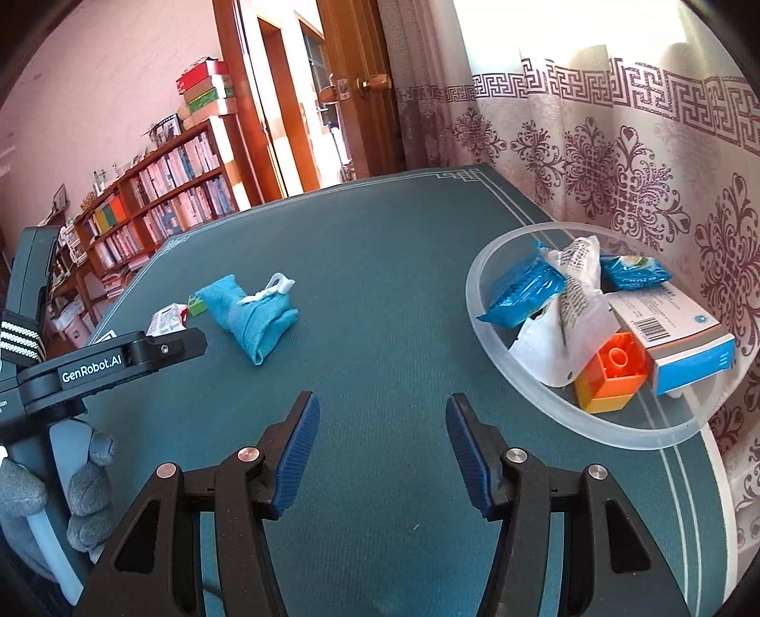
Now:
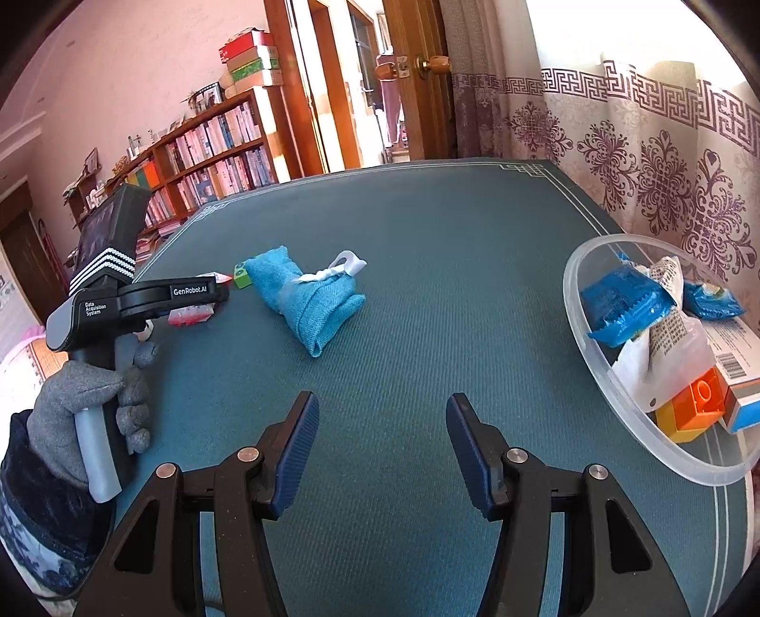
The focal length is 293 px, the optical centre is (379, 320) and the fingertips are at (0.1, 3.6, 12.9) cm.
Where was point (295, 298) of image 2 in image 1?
[239, 317]
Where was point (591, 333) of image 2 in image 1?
[482, 318]
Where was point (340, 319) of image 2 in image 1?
[277, 331]
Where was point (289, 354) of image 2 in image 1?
[239, 365]
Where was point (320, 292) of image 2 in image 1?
[258, 310]
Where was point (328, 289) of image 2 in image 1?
[264, 307]
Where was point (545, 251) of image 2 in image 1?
[472, 250]
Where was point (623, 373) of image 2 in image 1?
[526, 351]
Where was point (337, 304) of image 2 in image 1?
[272, 319]
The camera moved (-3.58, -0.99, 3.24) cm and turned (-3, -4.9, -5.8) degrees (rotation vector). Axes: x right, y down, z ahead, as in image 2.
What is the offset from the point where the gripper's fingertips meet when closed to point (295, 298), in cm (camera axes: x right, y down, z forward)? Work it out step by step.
Match in image 1: (239, 317)
Lens distortion: too large to triangulate
Depth by eye ≈ 19.6 cm
Right of the camera ≈ -5.8 cm
Down from the camera ≈ -1.6 cm
Offset = (right, down, depth) - fingertips = (-5.8, -1.6, 19.6) - (0.1, 3.6, 12.9) = (-5.9, -5.2, 6.7) cm
Between the fingers? no
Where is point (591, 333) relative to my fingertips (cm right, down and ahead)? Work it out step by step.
Match in image 1: (482, 318)
Lens distortion: too large to triangulate
Depth by eye ≈ 12.1 cm
Right of the camera ≈ 10.8 cm
Down from the camera ≈ 0.7 cm
Offset = (right, down, depth) - fingertips = (10.8, 0.7, 12.1) - (0.1, 3.6, 12.9) = (10.7, -2.9, -0.8) cm
Between the fingers? no
